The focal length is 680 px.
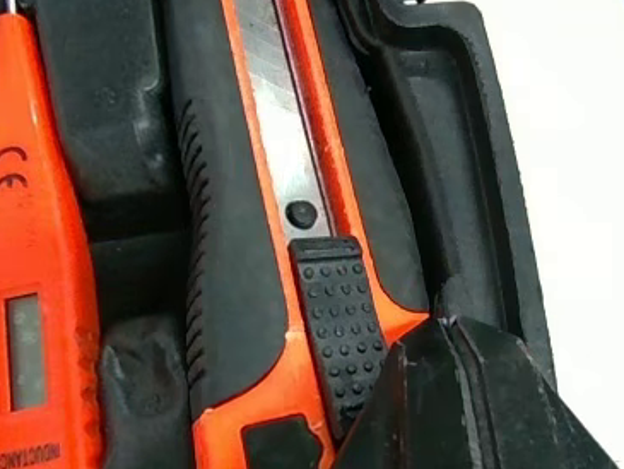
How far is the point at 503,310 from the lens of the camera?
0.324 feet

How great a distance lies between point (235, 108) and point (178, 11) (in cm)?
2.3

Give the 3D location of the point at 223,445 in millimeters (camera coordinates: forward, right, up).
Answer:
(88, -12, -28)

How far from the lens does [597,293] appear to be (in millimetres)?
124

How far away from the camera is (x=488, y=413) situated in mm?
68

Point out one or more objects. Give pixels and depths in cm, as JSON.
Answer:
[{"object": "all-orange tester pen", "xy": [26, 408], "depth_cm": 9.5}, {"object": "chunky orange-and-black utility knife", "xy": [276, 218], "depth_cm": 10.4}]

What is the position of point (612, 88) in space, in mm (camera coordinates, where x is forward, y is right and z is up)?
(141, 64, 32)

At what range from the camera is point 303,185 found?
4.38 inches

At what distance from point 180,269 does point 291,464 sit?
4.3 cm

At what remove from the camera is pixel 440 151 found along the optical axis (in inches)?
4.38

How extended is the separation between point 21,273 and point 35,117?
0.087ft

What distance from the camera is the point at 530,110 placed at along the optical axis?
139mm

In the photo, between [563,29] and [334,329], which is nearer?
[334,329]

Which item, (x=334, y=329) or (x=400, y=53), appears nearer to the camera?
(x=334, y=329)

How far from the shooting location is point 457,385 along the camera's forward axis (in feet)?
0.246

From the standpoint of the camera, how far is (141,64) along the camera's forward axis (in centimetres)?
11.7

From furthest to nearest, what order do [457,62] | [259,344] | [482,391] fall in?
[457,62], [259,344], [482,391]

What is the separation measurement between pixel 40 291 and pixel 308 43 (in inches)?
2.32
